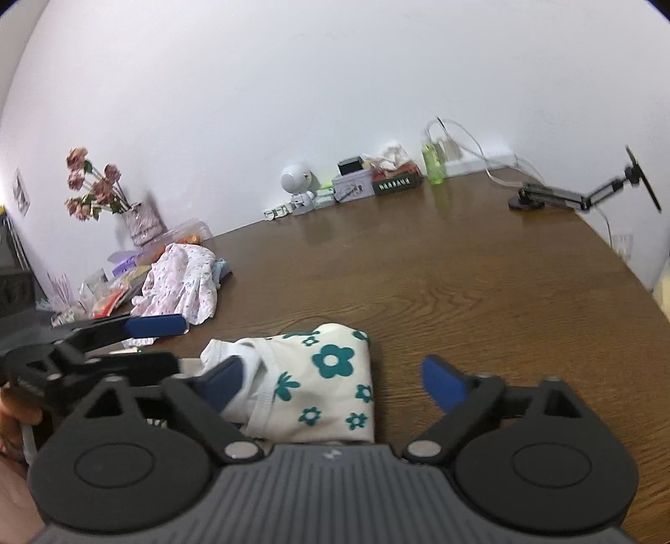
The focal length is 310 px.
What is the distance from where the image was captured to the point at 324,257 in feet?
1.594

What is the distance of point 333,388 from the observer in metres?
0.186

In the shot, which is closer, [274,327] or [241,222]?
[274,327]

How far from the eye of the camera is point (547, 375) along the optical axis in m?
0.170

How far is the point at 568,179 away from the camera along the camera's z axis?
1.929 ft

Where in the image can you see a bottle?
[434, 165]

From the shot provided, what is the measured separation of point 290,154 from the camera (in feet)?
2.645

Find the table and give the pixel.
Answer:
(461, 285)

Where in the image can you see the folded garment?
[318, 385]

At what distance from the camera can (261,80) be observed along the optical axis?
2.314 ft

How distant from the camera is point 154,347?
0.422m

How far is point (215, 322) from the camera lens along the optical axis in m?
0.423

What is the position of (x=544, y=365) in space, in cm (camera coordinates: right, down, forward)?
(14.5, 5.6, 17.8)

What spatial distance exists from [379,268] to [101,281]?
951mm

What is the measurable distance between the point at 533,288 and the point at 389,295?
0.149m

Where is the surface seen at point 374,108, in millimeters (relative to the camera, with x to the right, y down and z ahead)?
(92, -428, 674)

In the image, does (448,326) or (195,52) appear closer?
(448,326)

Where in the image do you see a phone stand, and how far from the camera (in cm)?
[589,199], 31.1 cm

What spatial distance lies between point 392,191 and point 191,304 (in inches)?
19.12

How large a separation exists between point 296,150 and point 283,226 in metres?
0.226

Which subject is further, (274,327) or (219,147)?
(219,147)
